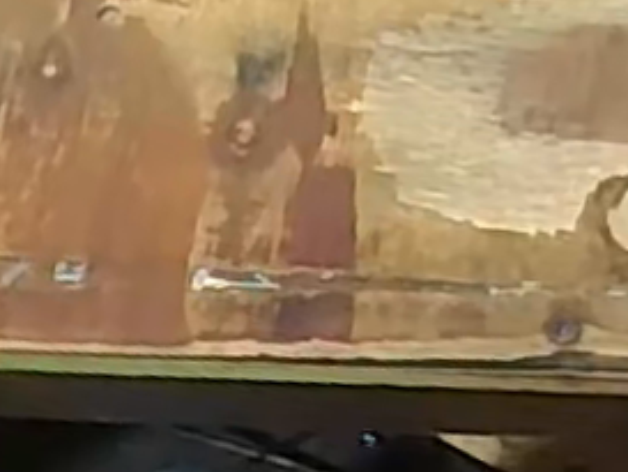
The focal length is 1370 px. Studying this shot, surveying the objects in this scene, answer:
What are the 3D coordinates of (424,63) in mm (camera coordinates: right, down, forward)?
(31, -49, 385)

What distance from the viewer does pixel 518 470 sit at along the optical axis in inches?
43.44

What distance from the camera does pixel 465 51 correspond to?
387mm

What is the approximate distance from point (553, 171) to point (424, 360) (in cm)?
6.4

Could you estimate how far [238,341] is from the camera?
0.350 m

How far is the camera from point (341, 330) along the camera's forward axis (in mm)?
350

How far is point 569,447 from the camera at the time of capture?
3.573 ft

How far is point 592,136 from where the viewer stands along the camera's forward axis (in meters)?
0.371

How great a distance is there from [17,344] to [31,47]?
0.093m

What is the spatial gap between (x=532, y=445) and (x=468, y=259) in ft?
2.546

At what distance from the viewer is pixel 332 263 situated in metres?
0.356

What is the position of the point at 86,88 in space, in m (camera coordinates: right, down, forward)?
(-0.064, -0.042, 0.392)

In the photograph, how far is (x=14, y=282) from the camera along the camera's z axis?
14.36 inches

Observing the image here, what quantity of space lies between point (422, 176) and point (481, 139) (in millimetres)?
20

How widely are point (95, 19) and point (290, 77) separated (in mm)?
62

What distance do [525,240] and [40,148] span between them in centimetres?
13.5

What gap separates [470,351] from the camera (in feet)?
1.130

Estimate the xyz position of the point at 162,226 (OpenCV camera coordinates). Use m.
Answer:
(-0.040, -0.003, 0.366)
